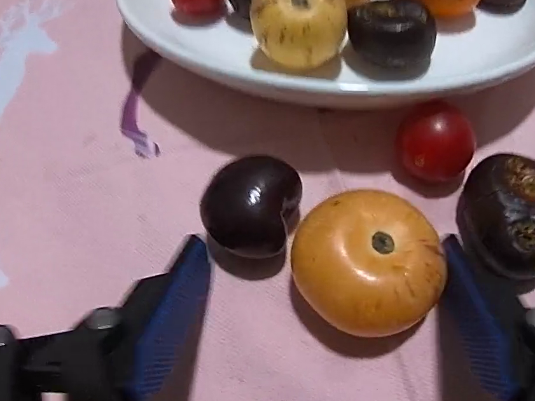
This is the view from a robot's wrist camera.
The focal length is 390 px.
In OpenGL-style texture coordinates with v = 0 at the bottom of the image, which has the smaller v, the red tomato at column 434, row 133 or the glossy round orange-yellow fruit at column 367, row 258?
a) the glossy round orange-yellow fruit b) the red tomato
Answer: a
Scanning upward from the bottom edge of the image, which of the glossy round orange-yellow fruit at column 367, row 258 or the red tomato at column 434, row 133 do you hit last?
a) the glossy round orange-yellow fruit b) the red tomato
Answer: b
